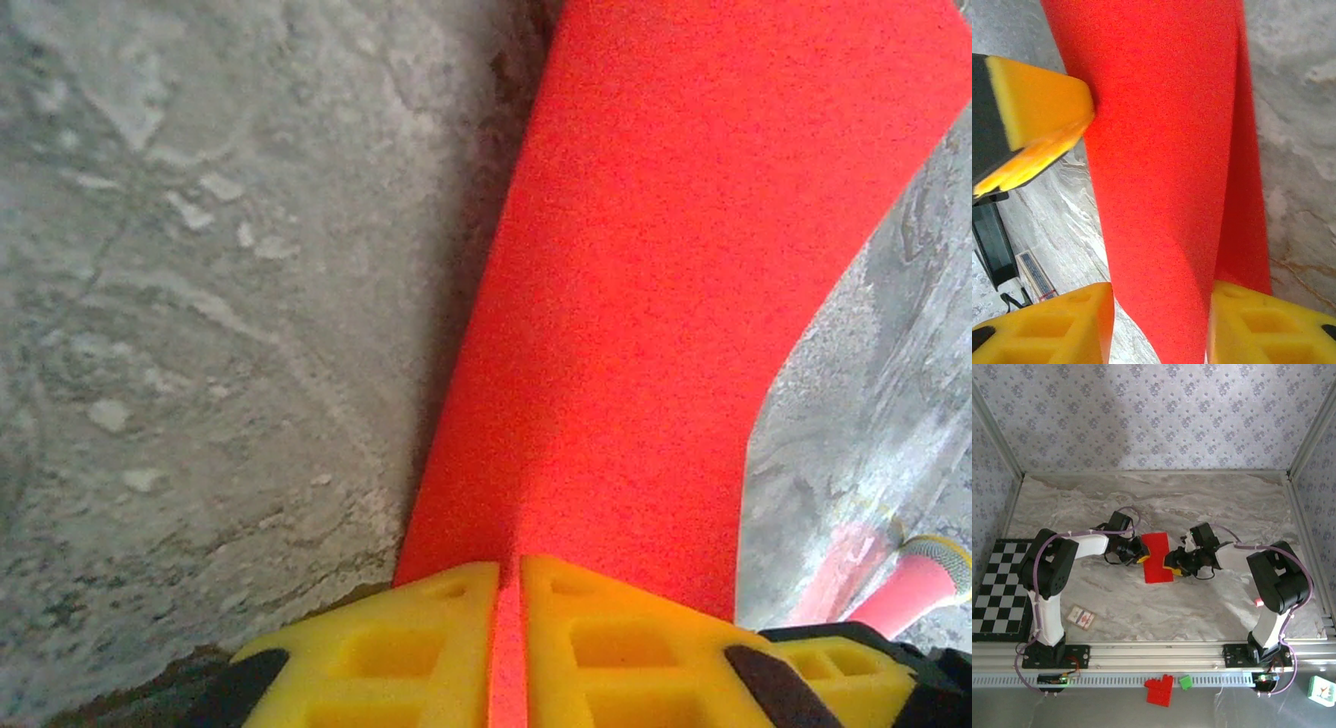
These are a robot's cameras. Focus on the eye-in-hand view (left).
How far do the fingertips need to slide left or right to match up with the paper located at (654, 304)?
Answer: 2.3 cm right
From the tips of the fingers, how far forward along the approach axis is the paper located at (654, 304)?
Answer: Around 1.7 cm
